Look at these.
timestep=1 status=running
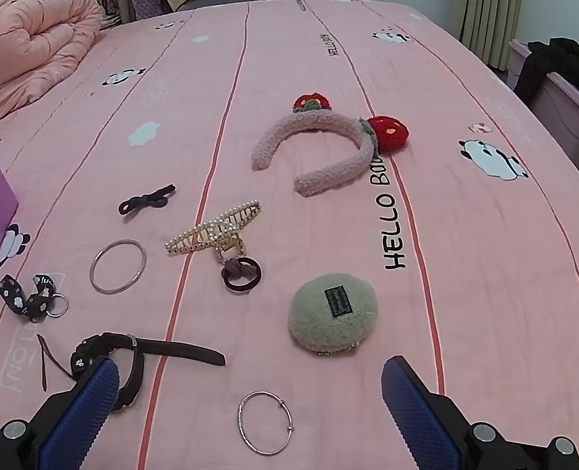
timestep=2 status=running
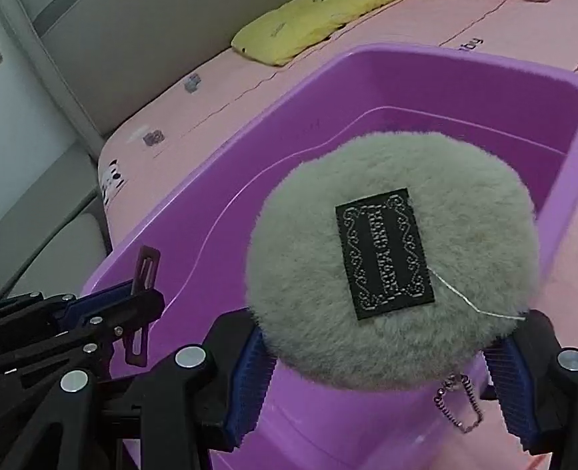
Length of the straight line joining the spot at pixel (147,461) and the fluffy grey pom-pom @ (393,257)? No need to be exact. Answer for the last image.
That's roughly 62 mm.
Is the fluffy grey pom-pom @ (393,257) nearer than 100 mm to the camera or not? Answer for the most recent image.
Yep
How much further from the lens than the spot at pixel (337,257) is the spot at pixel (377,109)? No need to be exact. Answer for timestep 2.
Around 307 mm, I think.
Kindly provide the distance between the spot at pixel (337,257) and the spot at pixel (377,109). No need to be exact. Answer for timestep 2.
Roughly 343 mm.
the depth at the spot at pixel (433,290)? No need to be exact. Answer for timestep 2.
The depth is 80 mm.
